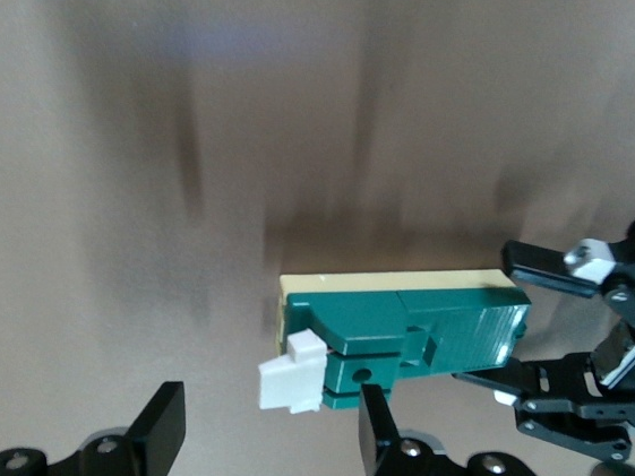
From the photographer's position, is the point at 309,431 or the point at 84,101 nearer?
the point at 84,101

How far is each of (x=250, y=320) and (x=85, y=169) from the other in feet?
0.333

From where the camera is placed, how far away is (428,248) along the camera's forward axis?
0.717 feet

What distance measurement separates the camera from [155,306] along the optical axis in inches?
7.90

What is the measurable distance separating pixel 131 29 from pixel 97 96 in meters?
0.027

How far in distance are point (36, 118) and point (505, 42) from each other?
0.596ft

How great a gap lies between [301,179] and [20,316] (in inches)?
5.43

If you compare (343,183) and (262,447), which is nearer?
(343,183)

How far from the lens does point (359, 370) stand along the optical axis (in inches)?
7.29

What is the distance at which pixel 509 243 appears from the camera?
0.675 feet

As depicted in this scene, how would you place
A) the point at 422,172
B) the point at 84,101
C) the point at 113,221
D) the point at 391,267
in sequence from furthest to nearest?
the point at 391,267, the point at 422,172, the point at 113,221, the point at 84,101

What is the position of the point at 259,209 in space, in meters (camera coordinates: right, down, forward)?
(-0.025, -0.012, 0.189)

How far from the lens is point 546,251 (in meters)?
0.201

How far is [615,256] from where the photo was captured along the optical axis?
183mm

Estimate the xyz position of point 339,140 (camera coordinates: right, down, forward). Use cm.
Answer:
(0.9, -4.0, 18.2)

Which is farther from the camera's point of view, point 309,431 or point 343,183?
point 309,431

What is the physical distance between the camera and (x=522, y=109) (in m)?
0.194

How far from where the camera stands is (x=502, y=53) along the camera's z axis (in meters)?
0.180

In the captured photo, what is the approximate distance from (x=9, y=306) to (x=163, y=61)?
0.413 feet

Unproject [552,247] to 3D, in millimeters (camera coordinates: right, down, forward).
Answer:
(125, 5, 236)

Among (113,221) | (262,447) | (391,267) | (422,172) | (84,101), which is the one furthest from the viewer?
(262,447)

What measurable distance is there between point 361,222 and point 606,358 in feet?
0.440

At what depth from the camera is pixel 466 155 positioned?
0.199m
